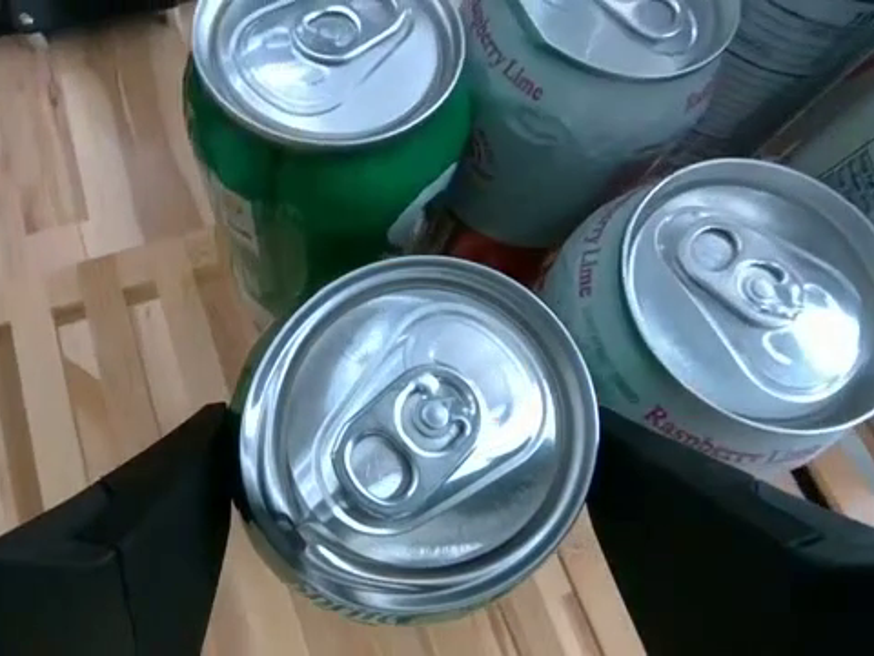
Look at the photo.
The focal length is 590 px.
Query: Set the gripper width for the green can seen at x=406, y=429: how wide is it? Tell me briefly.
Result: My estimate is 5.4 cm.
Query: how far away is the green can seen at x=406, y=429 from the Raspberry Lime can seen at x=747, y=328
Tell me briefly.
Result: They're about 6.5 cm apart.
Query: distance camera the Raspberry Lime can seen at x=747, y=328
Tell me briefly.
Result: I'd say 10.3 cm.
